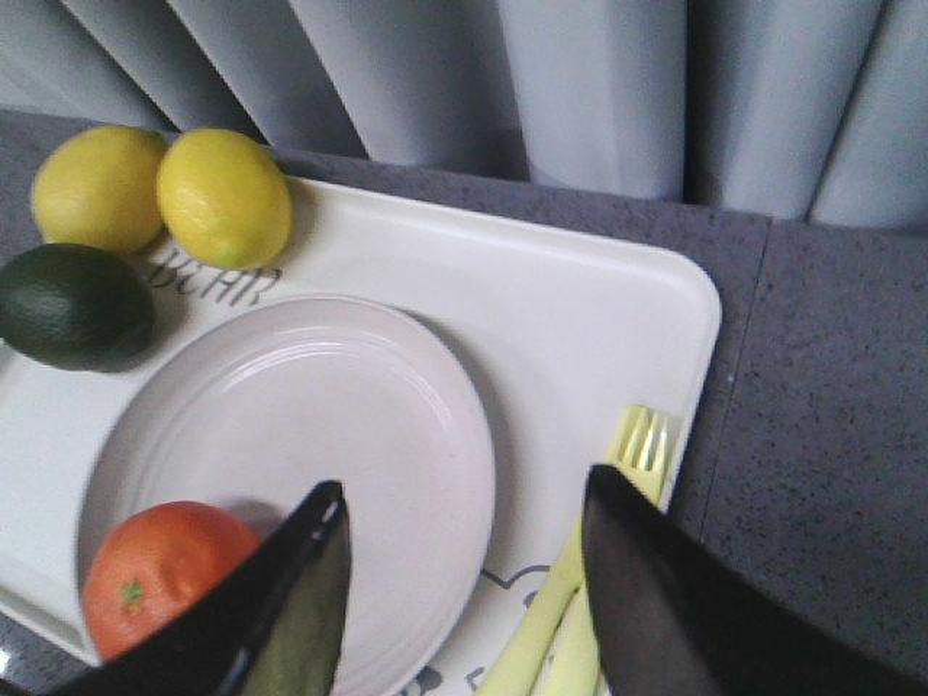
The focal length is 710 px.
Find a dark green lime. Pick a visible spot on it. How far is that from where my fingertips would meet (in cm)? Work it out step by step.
Where the fingertips would meet: pixel (477, 527), depth ≈ 11.7 cm
Dark green lime: pixel (76, 305), depth ≈ 34.8 cm
Forward = object depth - fingertip depth = 34.8 - 11.7 = 23.1 cm
Right of the fingertips ≈ -18.8 cm
Down from the fingertips ≈ -4.5 cm
Straight-line distance = sqrt(forward^2 + right^2 + down^2) = sqrt(23.1^2 + (-18.8)^2 + (-4.5)^2) = 30.1 cm
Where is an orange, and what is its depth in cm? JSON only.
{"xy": [171, 551], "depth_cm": 27.3}
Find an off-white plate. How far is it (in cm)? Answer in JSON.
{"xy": [316, 387], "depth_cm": 36.0}
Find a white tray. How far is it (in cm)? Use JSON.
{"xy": [569, 326], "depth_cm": 33.9}
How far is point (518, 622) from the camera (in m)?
0.287
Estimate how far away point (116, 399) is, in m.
0.388
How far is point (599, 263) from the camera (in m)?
0.348
